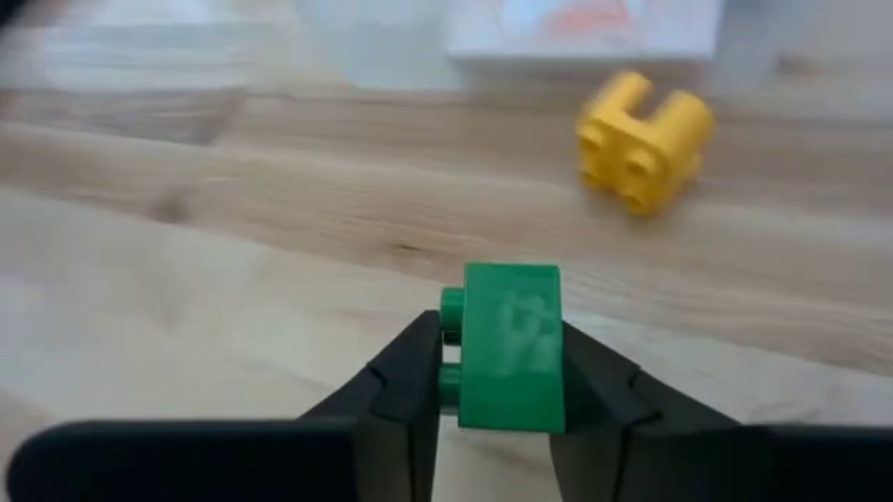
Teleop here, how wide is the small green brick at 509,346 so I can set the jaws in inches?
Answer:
0.8 in.
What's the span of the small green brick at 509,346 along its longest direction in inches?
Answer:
1.2 in.
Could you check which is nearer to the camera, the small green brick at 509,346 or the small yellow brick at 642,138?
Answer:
The small green brick.
